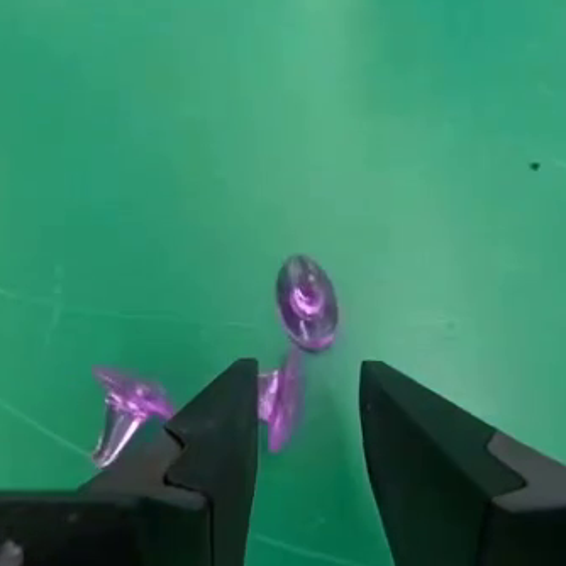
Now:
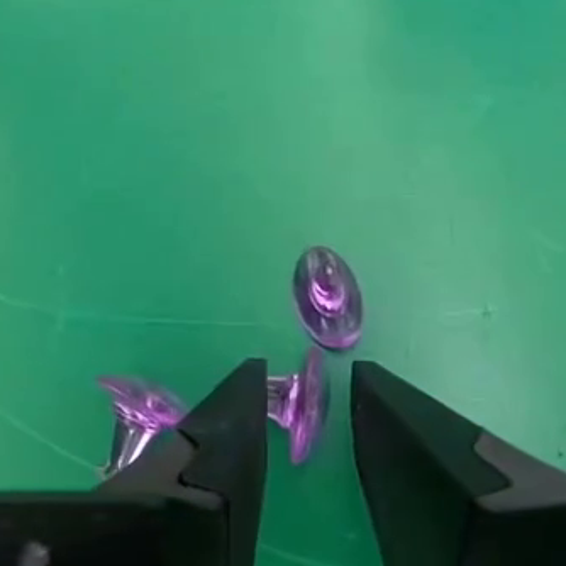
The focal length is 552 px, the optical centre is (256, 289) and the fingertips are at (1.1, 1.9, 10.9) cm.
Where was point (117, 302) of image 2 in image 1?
[110, 298]
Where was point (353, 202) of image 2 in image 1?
[331, 215]
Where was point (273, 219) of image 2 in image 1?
[258, 228]
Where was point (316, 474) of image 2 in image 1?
[290, 460]
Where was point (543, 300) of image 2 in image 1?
[500, 313]
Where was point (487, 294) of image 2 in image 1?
[450, 305]
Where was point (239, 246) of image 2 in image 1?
[226, 251]
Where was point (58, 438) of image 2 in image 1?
[52, 425]
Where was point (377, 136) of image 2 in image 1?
[354, 155]
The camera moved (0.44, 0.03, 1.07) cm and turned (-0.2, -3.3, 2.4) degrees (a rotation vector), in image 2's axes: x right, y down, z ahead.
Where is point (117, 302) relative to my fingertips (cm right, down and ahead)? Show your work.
In image 1: (110, 298)
Lens distortion: small
Corrected for the turn = (110, 298) rotated by (0.2, 3.3, -2.4) degrees = (144, 301)
Disparity in x = 144 - 117 = 27 px
Pixels from centre = 144 - 256 = -112 px
Depth = (focal length * move right - pixels from centre * move ahead) / disparity = (552 * 0.44 - (-112) * 1.07) / 27 = (242.88 - (-119.84)) / 27 = 362.72 / 27 = 13.4 cm
Right of the camera = (x - centre x) * depth / focal length = (117 - 256) * 13.4 / 552 = -3.4 cm
Down from the camera = (y - centre y) * depth / focal length = (302 - 289) * 13.4 / 552 = 0.3 cm
Offset = (right, down, depth) - fingertips = (-3.4, 0.3, 13.4) - (1.1, 1.9, 10.9) = (-4.5, -1.6, 2.5) cm
Between the fingers? no
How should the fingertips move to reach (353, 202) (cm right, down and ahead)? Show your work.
In image 1: (331, 215)
Lens distortion: small
Corrected for the turn = (331, 215) rotated by (0.2, 3.3, -2.4) degrees = (360, 209)
Disparity in x = 360 - 353 = 7 px, too small to triangulate
Estimated depth ≈ 13.5 cm
Right of the camera = (x - centre x) * depth / focal length = (353 - 256) * 13.5 / 552 = 2.4 cm
Down from the camera = (y - centre y) * depth / focal length = (202 - 289) * 13.5 / 552 = -2.1 cm
Offset = (right, down, depth) - fingertips = (2.4, -2.1, 13.5) - (1.1, 1.9, 10.9) = (1.3, -4.0, 2.6) cm
Between the fingers? no
